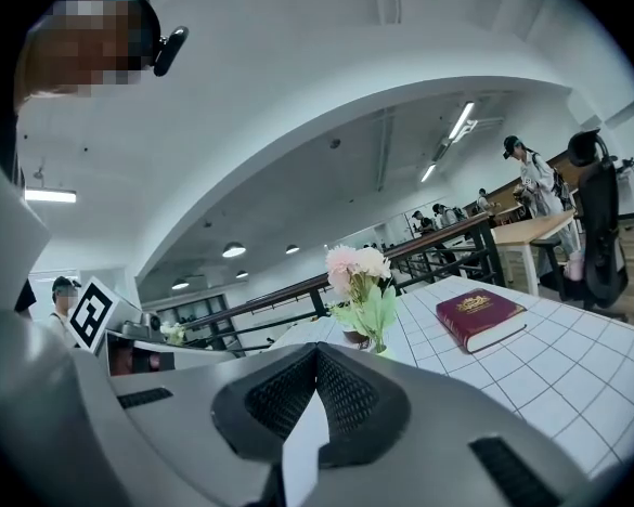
The surface at 338,326 — depth in feet? Roughly is fine.
Answer:
2ft.
Could you work out the distance between the surface at 426,124 and the flowers at 357,271 in feet? Roughly is fine.
Answer:
15ft.
Let me know the depth of the surface at 426,124. Give it in feet. Roughly is fine.
Answer:
9ft.
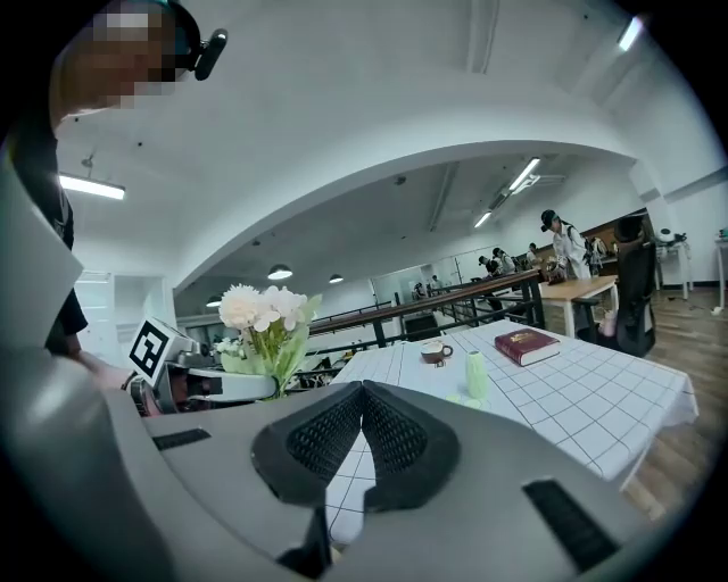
Could you work out the distance between the surface at 239,196 and the surface at 516,363 in feet? Roughly is fine.
Answer:
8ft.
Let me know the depth of the surface at 236,197. Give it in feet. Roughly is fine.
Answer:
5ft.
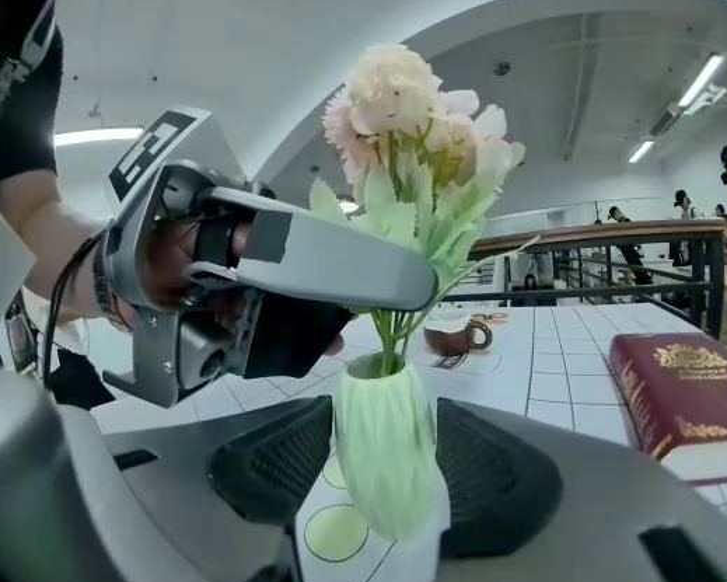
Could you work out the distance between the ribbed pale green vase at 381,413 and the surface at 559,199 in feet? Roughly is fine.
Answer:
20ft.
Let me know the depth of the surface at 336,167. Give it in feet. Roughly is fine.
Answer:
12ft.
